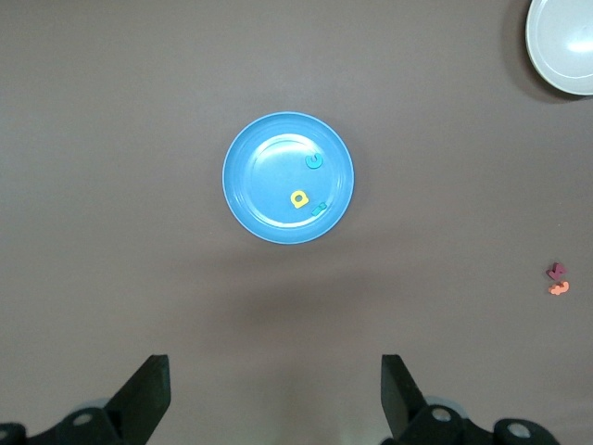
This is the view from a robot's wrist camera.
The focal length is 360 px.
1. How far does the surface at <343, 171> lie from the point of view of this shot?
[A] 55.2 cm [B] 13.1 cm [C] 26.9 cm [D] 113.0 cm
A
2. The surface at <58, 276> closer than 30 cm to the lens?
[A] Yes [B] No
B
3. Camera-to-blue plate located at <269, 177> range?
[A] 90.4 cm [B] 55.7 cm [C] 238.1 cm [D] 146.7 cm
B
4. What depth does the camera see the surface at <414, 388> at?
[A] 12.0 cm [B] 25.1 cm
A
